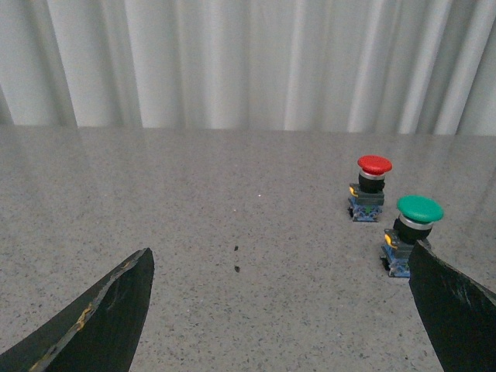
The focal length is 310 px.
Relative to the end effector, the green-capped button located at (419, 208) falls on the right.
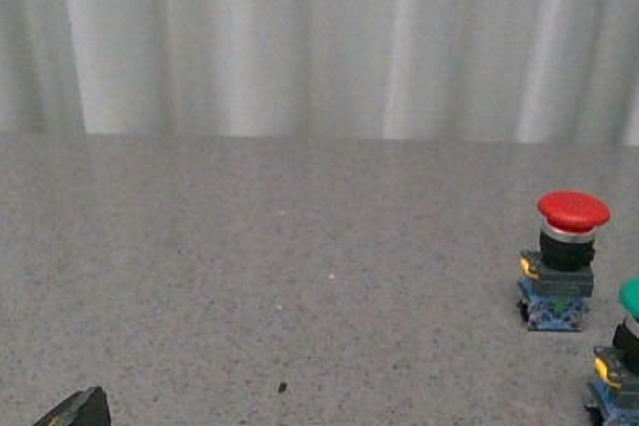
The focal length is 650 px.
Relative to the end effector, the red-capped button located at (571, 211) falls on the right.
